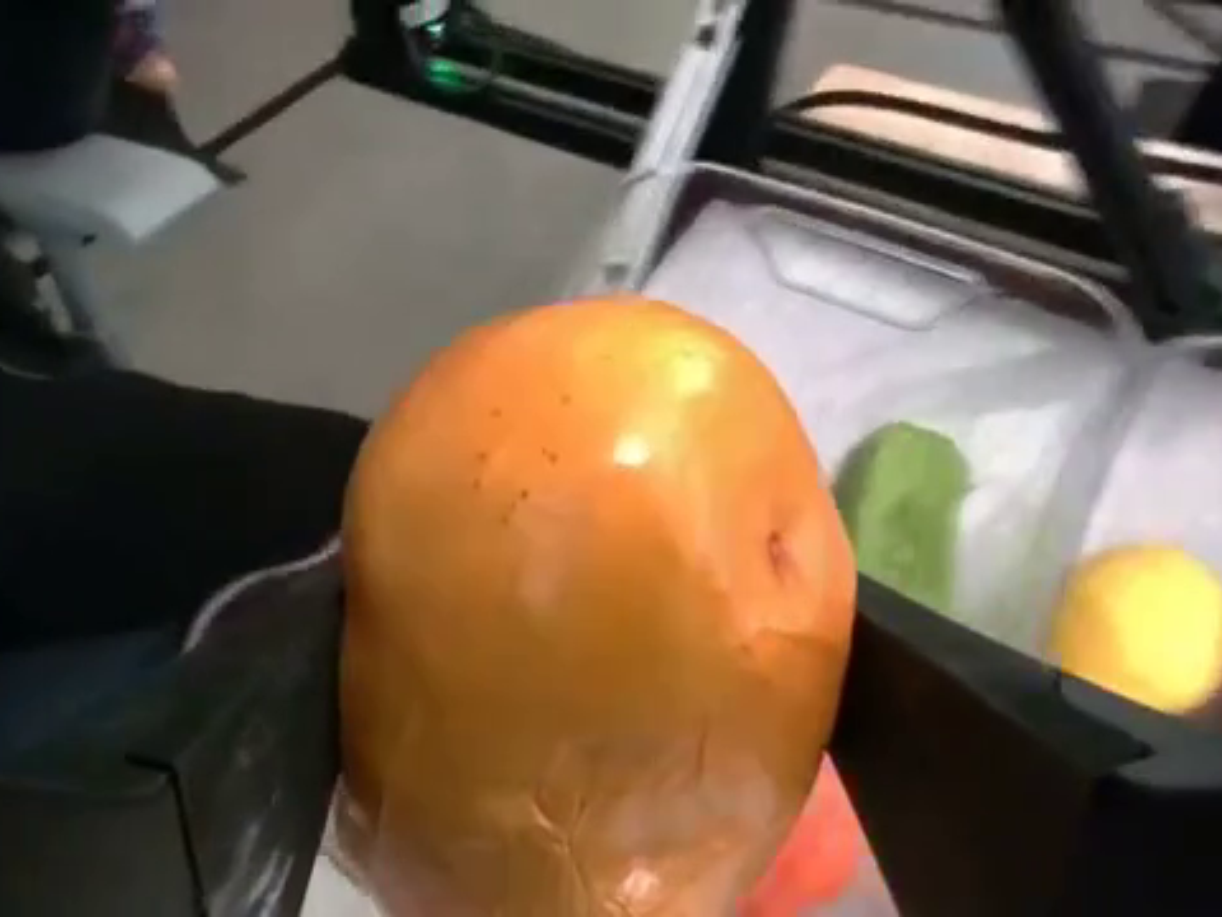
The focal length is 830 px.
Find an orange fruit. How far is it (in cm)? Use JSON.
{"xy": [596, 612], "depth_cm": 7.8}
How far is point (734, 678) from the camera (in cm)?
8.0
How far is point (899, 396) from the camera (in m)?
0.398
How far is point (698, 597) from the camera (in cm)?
7.8
